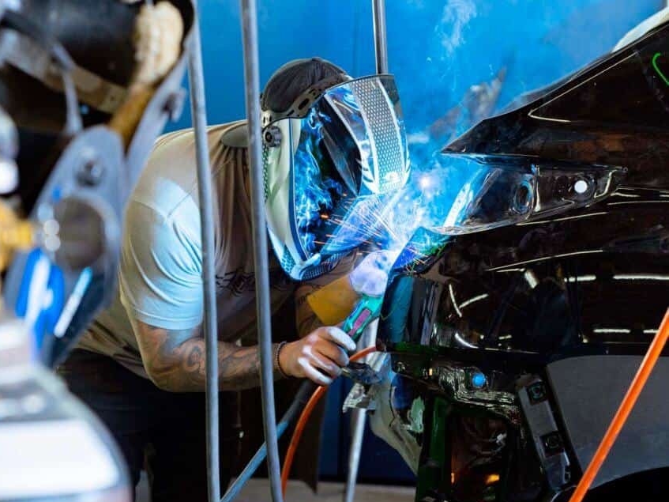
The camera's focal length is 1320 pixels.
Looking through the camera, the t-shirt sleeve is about 6.7 feet away.
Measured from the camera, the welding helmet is 7.0 feet away.
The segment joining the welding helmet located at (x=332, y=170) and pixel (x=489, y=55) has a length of 3.2 feet.
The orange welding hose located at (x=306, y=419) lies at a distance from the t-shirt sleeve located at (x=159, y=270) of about 1.5 feet.
